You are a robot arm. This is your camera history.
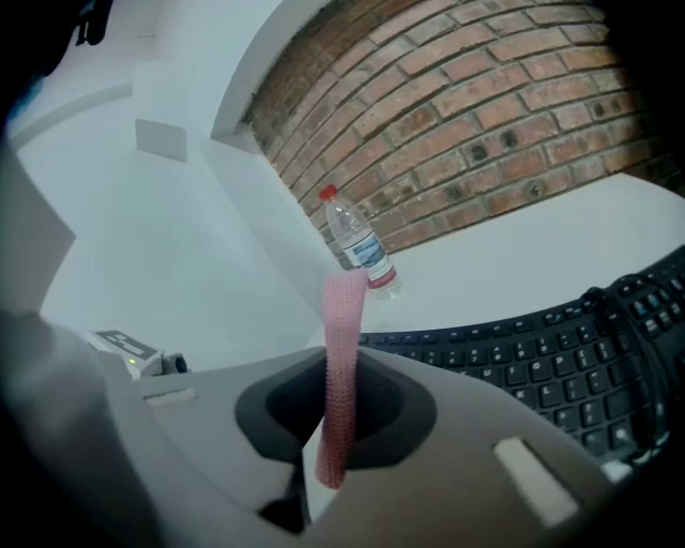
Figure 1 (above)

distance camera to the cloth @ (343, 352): 81 millimeters.
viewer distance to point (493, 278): 178 millimeters.
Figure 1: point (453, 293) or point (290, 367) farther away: Point (453, 293).
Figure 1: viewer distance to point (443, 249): 321 millimeters.
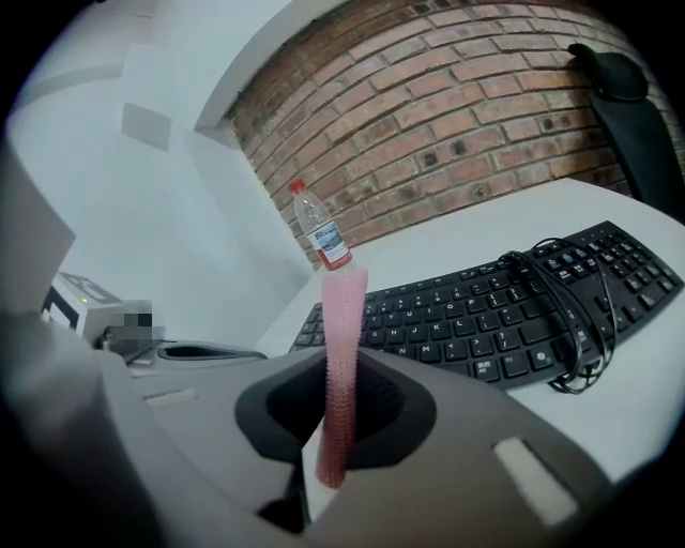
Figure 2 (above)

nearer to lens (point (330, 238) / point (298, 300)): Point (330, 238).
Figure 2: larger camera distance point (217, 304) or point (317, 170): Point (317, 170).
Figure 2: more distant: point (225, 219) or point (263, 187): Point (263, 187).
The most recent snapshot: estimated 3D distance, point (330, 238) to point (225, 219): 366 millimeters.
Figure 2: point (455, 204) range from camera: 360 millimeters.
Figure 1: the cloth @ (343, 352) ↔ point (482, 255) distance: 290 millimeters.
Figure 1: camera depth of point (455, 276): 235 millimeters.
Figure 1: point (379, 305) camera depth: 301 millimeters.
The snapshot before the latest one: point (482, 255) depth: 229 millimeters.
